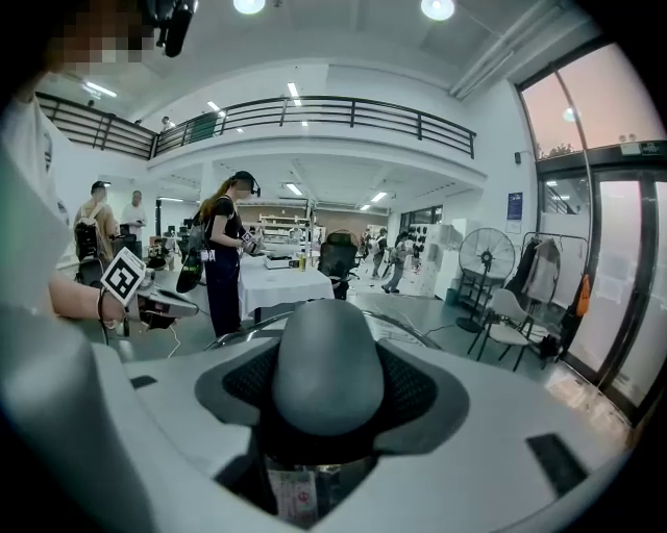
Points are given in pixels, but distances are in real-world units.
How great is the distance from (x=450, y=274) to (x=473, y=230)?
1.003 meters

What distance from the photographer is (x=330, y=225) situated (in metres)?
5.683

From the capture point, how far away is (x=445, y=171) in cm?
218.9

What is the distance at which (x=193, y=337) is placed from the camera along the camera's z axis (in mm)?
1289

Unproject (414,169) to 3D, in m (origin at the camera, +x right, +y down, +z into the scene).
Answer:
(1.468, -1.655, 2.333)

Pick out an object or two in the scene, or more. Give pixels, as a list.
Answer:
- standing fan [485, 255]

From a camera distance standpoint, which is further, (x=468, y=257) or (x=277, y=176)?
(x=277, y=176)

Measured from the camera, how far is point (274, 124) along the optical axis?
2.273m

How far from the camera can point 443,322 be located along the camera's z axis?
1979 millimetres

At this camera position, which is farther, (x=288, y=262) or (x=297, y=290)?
(x=288, y=262)

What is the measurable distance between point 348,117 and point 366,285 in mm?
3529

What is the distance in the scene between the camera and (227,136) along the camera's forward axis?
2.136m

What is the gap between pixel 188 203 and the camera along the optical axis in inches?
161.79

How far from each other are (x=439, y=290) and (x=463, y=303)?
0.561 meters

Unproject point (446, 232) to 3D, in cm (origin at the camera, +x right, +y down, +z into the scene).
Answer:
(252.4, -66.9, 294.7)

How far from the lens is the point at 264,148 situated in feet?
7.326

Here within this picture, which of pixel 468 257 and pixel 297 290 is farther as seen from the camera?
pixel 468 257

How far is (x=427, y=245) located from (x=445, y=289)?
4.327 feet
